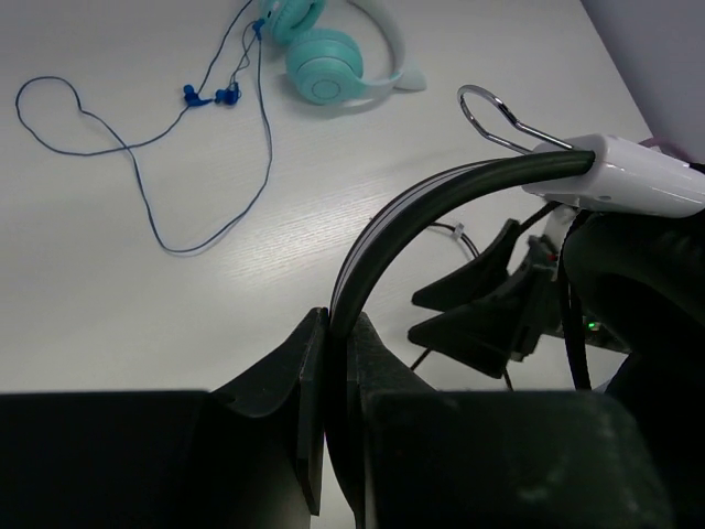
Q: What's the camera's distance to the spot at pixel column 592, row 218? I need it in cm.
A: 14.4 centimeters.
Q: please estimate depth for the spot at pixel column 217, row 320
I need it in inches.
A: 17.2 inches.
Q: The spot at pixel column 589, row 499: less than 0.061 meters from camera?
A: Yes.
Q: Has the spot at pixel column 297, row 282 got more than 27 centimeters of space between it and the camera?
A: Yes.
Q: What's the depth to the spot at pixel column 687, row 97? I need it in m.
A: 0.639 meters.
